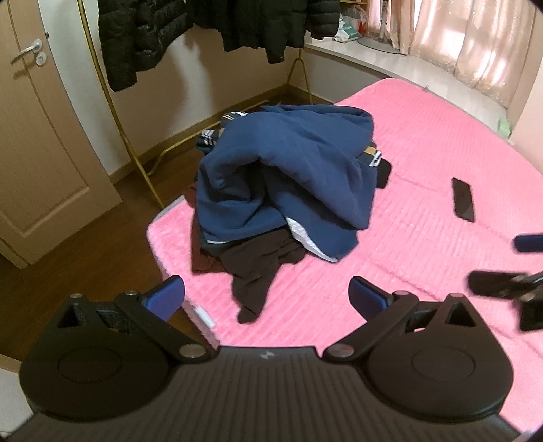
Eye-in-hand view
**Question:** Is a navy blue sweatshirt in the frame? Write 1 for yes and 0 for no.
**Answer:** 1

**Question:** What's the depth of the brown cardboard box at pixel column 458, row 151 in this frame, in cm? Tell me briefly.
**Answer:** I can't see the brown cardboard box here.

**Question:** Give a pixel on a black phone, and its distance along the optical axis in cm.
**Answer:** column 463, row 200, 61.5 cm

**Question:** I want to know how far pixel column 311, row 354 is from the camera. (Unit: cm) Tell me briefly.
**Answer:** It's roughly 6.0 cm from the lens.

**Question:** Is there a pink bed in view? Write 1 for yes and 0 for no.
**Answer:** 1

